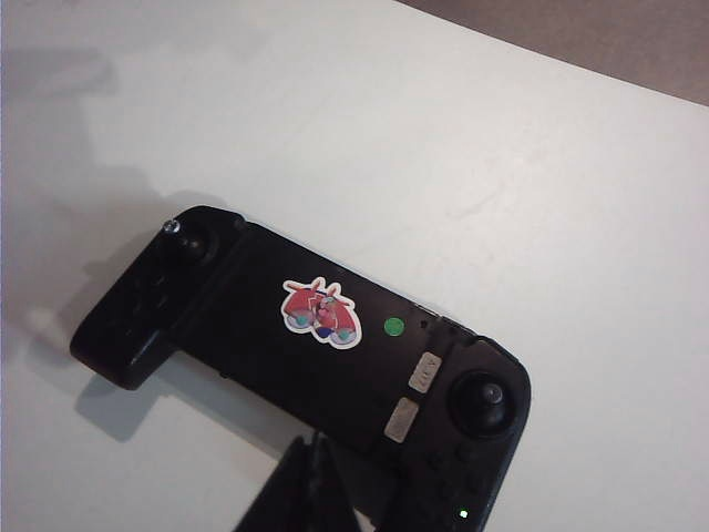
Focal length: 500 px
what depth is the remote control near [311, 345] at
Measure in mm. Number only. 254
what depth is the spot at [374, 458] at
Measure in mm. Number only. 231
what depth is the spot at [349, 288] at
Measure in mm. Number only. 267
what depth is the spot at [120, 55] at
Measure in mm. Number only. 370
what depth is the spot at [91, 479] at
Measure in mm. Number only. 269
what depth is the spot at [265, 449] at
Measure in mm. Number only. 267
